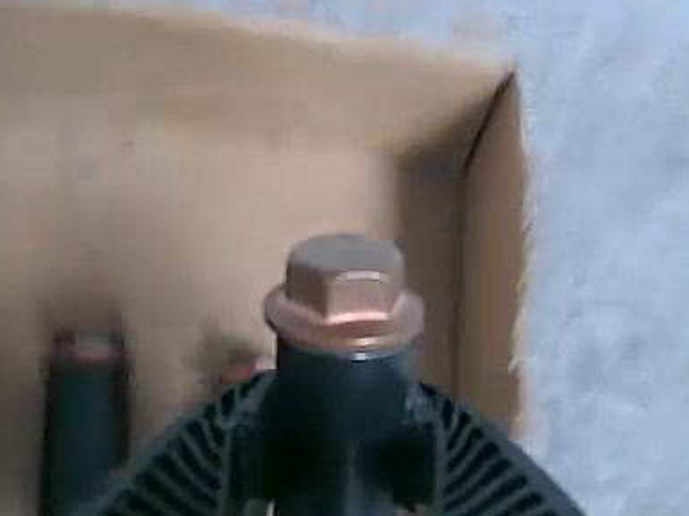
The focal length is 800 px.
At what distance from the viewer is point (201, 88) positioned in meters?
0.218

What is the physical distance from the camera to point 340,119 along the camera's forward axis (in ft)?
0.737

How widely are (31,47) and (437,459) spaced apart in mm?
157

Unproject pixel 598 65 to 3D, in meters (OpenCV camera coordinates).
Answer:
(0.085, -0.064, 0.265)

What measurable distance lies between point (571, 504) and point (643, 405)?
133 mm

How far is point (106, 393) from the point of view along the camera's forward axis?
7.28 inches

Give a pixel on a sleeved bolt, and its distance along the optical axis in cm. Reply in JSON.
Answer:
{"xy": [340, 328], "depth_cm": 10.7}

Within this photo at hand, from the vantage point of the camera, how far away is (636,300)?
0.752ft

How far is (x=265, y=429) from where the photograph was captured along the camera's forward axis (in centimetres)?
11.5

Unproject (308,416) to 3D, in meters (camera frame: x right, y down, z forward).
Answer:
(-0.005, 0.021, 0.110)

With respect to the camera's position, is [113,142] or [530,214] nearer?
[530,214]

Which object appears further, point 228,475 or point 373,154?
point 373,154

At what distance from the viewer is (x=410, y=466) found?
0.115 metres

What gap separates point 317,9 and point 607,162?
4.16 inches

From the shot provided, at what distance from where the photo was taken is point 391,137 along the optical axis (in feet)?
0.754

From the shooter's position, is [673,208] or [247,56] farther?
[673,208]

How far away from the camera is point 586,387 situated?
21.6 centimetres

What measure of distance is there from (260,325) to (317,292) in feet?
0.352

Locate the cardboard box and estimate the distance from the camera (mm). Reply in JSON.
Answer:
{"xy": [153, 79], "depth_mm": 215}
